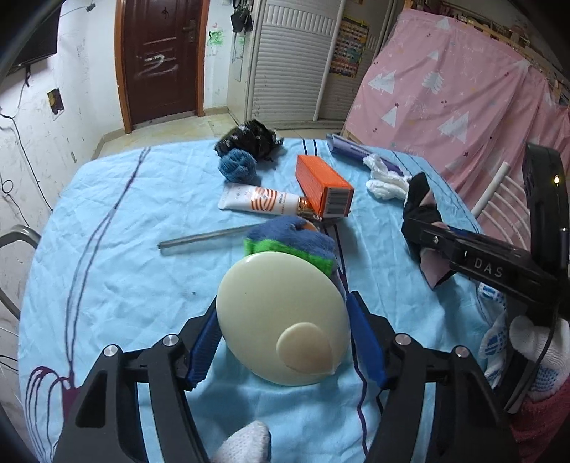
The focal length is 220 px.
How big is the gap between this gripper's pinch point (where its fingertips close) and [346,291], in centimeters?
4.7

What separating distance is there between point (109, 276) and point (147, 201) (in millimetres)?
80

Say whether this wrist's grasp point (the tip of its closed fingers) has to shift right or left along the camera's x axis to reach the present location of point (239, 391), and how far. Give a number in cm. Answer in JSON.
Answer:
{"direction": "left", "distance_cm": 2.5}

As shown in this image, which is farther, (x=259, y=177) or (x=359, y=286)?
(x=259, y=177)

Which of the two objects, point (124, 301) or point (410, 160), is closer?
point (124, 301)

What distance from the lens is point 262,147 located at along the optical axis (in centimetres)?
21.3

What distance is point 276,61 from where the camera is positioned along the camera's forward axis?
1.352 metres

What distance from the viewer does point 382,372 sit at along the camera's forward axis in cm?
6.1

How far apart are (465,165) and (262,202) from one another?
1.347 metres

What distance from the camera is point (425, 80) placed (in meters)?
0.897

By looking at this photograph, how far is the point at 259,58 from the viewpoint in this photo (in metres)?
1.277

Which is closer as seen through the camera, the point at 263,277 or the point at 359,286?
the point at 263,277

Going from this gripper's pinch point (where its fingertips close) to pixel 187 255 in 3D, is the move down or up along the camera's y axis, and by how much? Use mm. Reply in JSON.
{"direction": "up", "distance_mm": 26}

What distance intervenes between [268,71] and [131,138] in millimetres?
1465

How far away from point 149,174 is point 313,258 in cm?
19.4

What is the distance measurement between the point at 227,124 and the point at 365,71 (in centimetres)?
160.3

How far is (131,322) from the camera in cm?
10.7

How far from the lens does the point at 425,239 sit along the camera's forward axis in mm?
149

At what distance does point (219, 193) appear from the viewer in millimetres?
190

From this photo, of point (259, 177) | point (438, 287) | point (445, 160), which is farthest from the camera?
point (445, 160)

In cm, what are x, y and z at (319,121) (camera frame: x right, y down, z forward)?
(34.5, -127.3, 203.6)

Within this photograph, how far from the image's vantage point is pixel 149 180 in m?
0.187

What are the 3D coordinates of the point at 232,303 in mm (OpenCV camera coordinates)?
(-25, 28, 97)

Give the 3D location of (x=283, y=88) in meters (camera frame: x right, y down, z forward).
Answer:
(-0.028, -1.365, 1.592)

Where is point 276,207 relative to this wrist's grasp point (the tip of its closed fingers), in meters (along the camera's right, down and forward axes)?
(-0.007, -0.064, 0.045)

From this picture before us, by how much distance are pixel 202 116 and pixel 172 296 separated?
2474 millimetres

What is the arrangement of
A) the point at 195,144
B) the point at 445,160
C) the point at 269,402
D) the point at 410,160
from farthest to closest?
the point at 445,160, the point at 410,160, the point at 195,144, the point at 269,402
